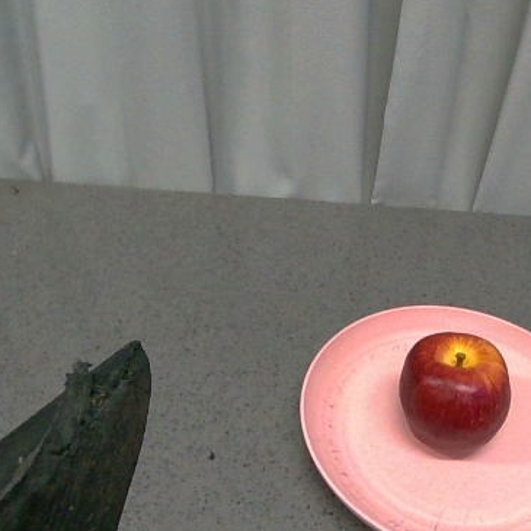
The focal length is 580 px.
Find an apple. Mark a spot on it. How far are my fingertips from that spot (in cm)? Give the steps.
Where the fingertips would meet: pixel (390, 359), depth ~ 10.2 cm
Apple: pixel (454, 390), depth ~ 37.9 cm
Ahead = object depth - fingertip depth = 37.9 - 10.2 = 27.7 cm
Right of the fingertips ~ 7.0 cm
Down from the fingertips ~ 7.0 cm
Straight-line distance = sqrt(ahead**2 + right**2 + down**2) = sqrt(27.7**2 + 7.0**2 + 7.0**2) = 29.4 cm
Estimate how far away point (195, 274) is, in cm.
59.4
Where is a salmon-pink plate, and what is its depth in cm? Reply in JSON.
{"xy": [512, 504], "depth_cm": 38.6}
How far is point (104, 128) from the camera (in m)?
0.70
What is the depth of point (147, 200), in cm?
71.7
